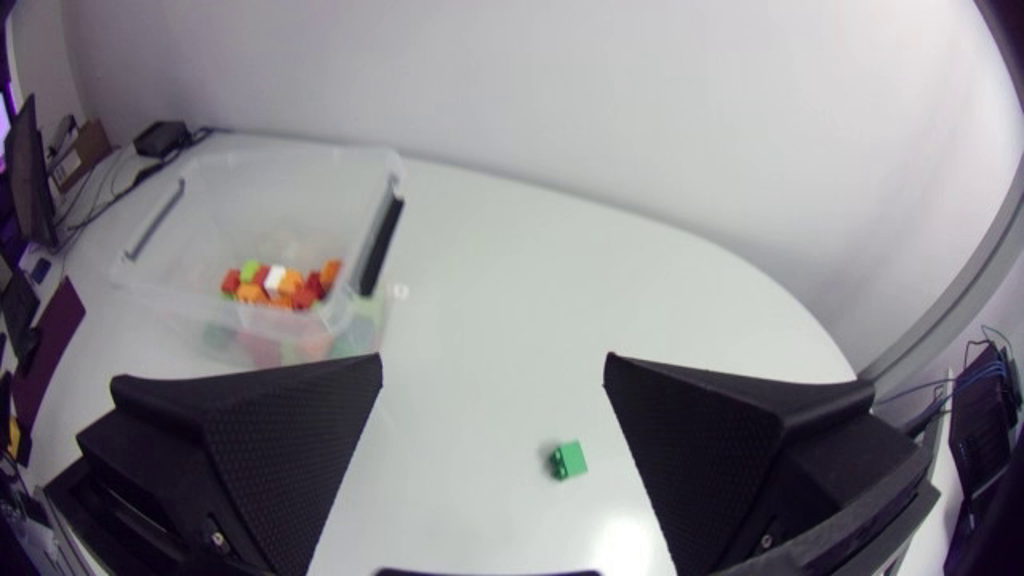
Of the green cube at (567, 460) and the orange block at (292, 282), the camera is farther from the orange block.
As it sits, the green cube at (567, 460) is 3.3 cm tall.
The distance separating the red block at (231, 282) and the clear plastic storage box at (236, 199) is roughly 10.8 cm.
